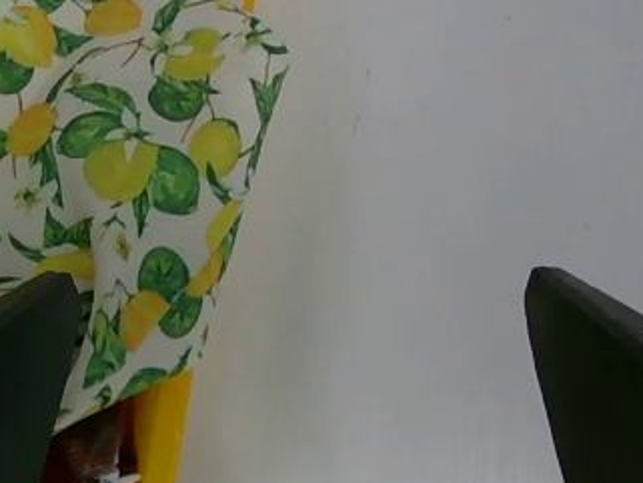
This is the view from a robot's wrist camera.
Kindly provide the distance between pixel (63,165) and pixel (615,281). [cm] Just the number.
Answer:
26.6
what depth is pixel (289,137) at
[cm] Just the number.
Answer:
37.2
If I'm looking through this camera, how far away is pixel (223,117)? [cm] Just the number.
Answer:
26.7
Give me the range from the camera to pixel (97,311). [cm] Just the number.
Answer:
24.7
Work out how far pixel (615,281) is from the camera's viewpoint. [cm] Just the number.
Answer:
38.4
